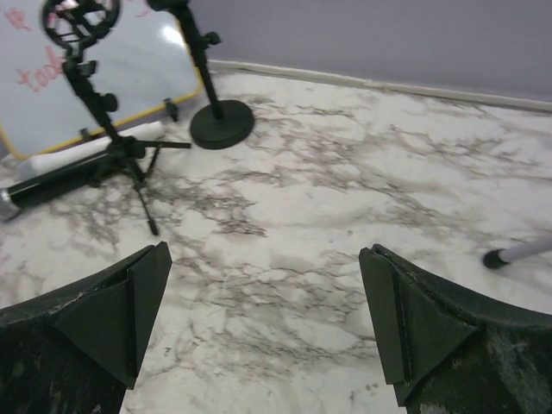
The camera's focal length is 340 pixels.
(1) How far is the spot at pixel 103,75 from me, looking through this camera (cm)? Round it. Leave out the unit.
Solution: 56
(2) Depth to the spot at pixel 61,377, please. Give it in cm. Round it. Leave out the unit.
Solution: 8
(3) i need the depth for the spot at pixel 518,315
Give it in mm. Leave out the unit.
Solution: 70
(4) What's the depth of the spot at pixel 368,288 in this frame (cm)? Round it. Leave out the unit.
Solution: 14
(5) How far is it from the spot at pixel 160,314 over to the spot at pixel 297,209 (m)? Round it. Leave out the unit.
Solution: 0.21
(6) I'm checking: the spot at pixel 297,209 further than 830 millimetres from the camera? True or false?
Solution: false
